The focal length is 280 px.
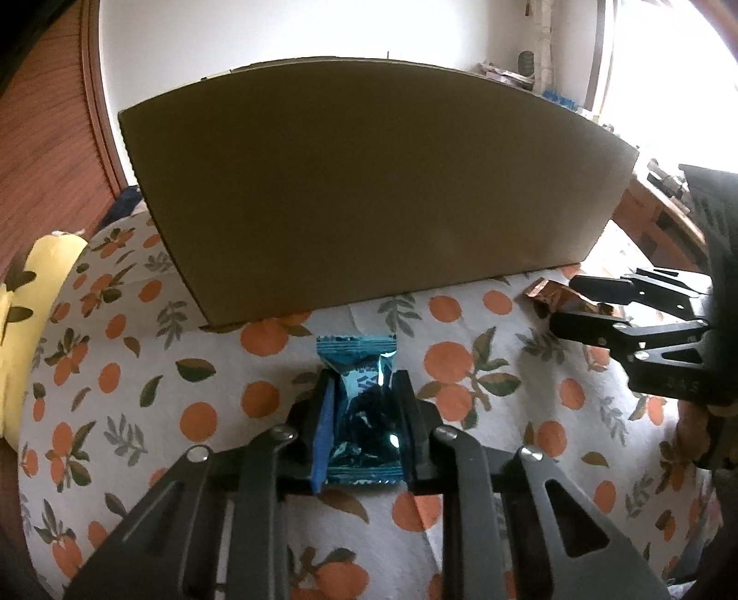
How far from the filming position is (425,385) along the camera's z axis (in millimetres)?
131

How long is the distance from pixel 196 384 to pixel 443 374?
12.5cm

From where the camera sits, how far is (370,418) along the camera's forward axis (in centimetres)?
10.5

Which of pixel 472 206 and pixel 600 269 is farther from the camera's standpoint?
pixel 600 269

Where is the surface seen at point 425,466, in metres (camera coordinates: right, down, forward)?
(0.016, 0.045, 0.069)

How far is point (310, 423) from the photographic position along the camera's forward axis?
8.3cm

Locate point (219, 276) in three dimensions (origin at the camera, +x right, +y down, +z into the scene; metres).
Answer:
(-0.066, -0.013, 0.116)

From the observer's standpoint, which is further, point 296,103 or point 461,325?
point 461,325

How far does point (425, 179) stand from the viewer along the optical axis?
0.105 m

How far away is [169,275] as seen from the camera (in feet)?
0.556

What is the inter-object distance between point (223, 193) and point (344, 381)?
87mm

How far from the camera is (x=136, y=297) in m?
0.154

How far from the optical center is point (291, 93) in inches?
2.59

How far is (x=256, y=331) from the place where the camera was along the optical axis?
145mm

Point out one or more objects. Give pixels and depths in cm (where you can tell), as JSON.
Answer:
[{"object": "large brown cardboard box", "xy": [370, 183], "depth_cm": 10.1}, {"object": "yellow cushion", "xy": [31, 296]}, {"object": "brown packet", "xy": [548, 296], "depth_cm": 16.4}, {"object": "blue foil snack packet", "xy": [356, 368], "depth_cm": 11.8}]

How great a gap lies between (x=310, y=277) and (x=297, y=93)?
8.4 cm

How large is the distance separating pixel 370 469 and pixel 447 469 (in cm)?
3.9

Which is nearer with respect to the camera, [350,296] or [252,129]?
[252,129]
